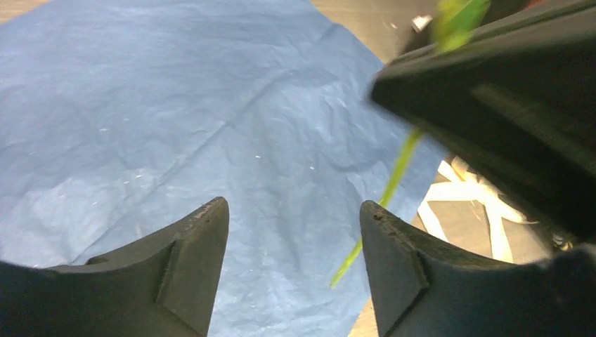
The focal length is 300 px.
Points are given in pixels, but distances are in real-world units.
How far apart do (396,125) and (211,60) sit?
0.281 m

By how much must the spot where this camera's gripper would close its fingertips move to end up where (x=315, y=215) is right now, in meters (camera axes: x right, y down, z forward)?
(0.024, 0.037, 0.217)

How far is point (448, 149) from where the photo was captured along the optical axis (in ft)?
0.341

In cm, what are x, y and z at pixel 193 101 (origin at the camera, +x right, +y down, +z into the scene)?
(-13.1, -8.7, 38.0)

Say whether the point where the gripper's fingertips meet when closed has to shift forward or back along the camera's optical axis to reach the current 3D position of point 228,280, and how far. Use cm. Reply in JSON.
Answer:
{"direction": "forward", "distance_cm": 16.8}

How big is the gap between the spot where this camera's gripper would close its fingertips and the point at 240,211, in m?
0.208

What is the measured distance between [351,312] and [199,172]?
9.19 inches

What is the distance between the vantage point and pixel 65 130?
323 millimetres

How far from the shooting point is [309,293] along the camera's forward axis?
0.333 meters

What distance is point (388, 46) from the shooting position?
514 millimetres

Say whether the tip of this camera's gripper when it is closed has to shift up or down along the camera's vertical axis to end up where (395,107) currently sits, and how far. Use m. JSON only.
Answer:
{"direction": "up", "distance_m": 0.041}

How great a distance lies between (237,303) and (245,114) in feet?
0.736

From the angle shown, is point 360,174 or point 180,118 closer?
point 180,118

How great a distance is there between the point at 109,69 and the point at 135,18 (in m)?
0.089

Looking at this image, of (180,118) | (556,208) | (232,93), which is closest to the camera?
(556,208)

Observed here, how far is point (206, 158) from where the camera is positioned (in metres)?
0.358

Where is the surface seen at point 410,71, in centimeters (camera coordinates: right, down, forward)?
(3.7, -3.2, 9.8)

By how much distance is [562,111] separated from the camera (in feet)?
0.260

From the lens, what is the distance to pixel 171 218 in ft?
1.062

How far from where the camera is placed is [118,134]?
33.8 cm

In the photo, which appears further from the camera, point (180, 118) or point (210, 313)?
point (180, 118)

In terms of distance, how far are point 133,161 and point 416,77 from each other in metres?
0.321

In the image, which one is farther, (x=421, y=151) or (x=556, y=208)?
(x=421, y=151)

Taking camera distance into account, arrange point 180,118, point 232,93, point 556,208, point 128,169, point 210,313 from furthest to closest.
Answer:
point 232,93, point 180,118, point 128,169, point 210,313, point 556,208

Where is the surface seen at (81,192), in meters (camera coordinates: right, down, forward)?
(-0.220, 0.022, 0.305)

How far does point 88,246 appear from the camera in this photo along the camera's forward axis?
0.963ft

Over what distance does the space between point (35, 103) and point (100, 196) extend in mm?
130
